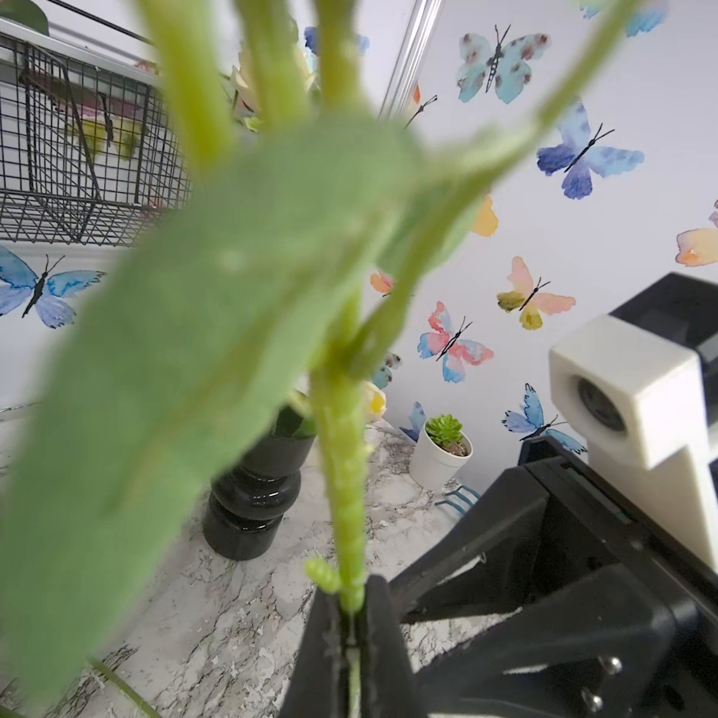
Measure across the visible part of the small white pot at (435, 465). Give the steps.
Real size ≈ 8.0 cm
Opposite edges: (419, 437), (455, 472)
Size in pixels = √((455 − 419)² + (472 − 437)²) = 50 px
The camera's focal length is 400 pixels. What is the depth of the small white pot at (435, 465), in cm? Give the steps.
Distance = focal length × real size ÷ size in pixels = 400 × 8.0 ÷ 50 = 64.0 cm
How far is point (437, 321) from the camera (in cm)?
81.1
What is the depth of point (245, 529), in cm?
45.3
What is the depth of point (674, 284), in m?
0.111
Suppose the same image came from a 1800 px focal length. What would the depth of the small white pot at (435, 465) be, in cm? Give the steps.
Distance = focal length × real size ÷ size in pixels = 1800 × 8.0 ÷ 50 = 288.0 cm
